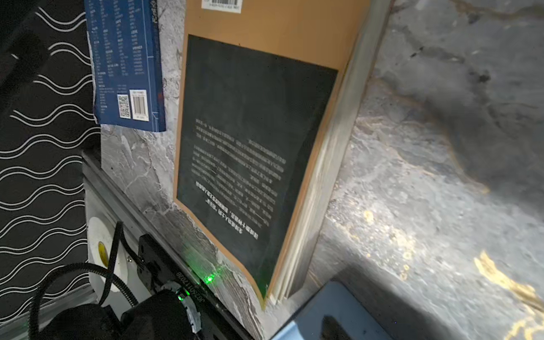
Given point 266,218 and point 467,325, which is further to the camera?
point 266,218

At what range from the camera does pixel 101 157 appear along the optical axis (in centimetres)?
39.4

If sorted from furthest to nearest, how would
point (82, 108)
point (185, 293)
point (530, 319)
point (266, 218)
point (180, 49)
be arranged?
point (82, 108), point (185, 293), point (180, 49), point (266, 218), point (530, 319)

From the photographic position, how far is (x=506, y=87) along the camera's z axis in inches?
5.01

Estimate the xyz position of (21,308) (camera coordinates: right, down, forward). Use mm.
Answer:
(-441, 227, 443)

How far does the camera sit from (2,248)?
0.387 metres

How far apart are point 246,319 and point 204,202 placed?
4.36 inches

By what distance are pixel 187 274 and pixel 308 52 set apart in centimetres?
24.9

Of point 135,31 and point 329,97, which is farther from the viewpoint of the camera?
point 135,31

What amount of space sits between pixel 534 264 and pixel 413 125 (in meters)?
0.072

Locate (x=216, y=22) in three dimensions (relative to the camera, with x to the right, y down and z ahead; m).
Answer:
(-0.040, -0.097, 0.198)

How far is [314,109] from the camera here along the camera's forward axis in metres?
0.165

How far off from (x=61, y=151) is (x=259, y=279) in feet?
1.285

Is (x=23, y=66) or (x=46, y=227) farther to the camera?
(x=46, y=227)

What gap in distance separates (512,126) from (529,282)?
0.063 meters

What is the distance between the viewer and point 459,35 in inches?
5.22

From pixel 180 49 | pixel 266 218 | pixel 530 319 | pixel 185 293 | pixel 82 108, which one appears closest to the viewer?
pixel 530 319

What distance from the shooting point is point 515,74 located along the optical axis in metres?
0.125

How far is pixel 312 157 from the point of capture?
6.57 inches

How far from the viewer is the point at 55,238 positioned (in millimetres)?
449

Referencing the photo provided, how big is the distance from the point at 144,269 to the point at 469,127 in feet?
1.112

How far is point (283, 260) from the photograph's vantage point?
189mm

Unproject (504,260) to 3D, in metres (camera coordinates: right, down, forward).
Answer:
(0.102, 0.038, 0.139)
